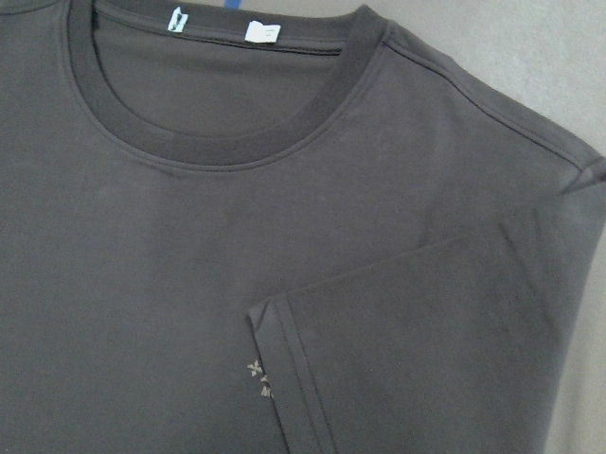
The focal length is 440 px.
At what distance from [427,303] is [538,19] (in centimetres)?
17.2

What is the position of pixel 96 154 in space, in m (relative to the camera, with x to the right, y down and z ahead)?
(-0.123, -0.042, 0.260)

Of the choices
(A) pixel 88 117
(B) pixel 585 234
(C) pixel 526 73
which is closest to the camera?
(B) pixel 585 234

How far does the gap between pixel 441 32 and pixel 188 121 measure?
0.508 feet

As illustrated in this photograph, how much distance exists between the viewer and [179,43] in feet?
0.88

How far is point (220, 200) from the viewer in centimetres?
24.6

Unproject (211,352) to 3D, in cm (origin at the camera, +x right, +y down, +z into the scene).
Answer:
(-4.9, 6.7, 23.0)

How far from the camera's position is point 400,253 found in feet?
0.75

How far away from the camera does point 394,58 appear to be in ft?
0.82

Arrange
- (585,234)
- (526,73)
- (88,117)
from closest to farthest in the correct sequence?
(585,234), (526,73), (88,117)

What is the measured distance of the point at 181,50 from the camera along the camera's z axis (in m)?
0.27

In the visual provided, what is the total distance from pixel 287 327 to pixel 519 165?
14.9 cm

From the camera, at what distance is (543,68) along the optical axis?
0.788 feet

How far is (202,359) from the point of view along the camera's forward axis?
230 millimetres

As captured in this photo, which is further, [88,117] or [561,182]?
[88,117]

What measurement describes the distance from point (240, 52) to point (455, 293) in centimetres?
18.4

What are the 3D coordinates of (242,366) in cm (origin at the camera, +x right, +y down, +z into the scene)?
(-3.2, 7.3, 22.7)

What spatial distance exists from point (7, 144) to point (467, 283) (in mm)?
281

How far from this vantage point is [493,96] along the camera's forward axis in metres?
0.24

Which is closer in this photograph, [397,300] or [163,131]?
[397,300]

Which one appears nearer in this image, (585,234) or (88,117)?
(585,234)

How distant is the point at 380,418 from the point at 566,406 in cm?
8.9

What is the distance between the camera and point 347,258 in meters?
0.23
